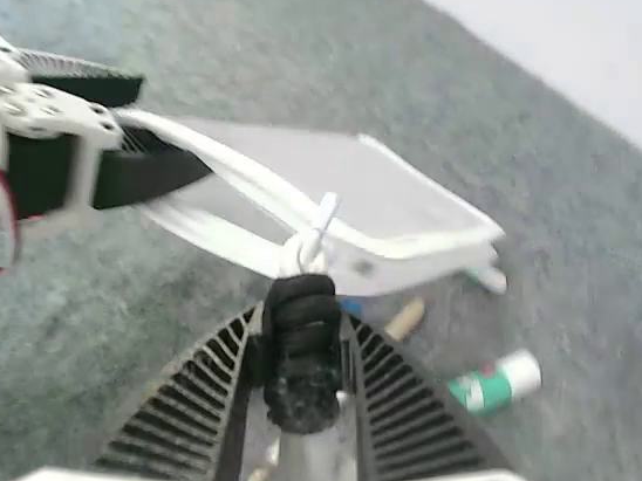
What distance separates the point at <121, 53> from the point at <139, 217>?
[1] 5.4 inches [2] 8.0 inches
[2]
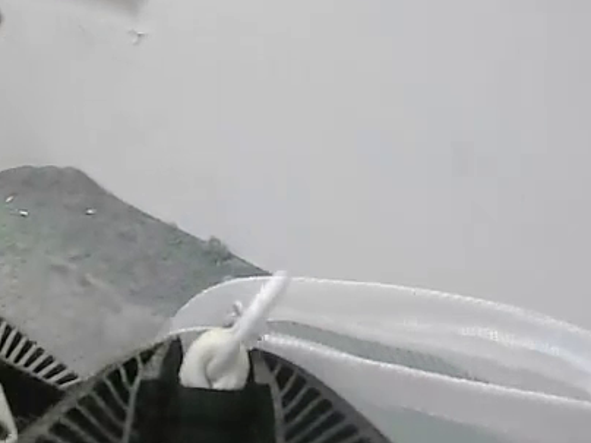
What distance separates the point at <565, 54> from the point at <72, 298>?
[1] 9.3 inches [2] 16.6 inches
[2]
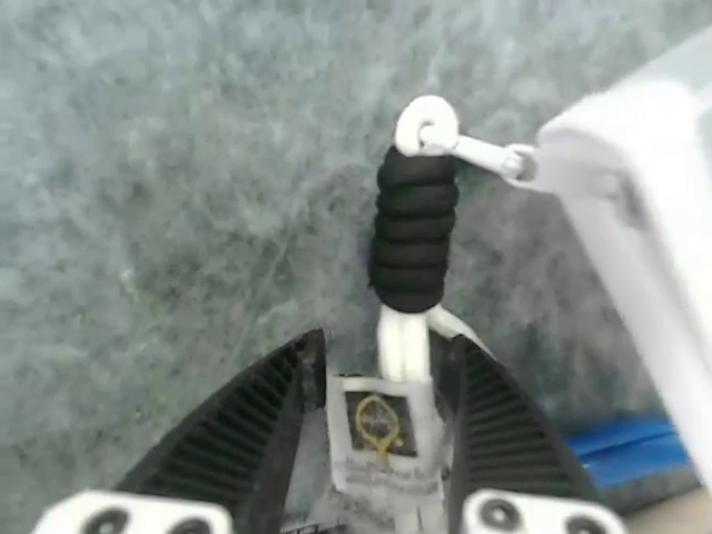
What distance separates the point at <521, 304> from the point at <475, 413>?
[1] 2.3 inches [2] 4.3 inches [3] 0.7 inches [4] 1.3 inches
[4]
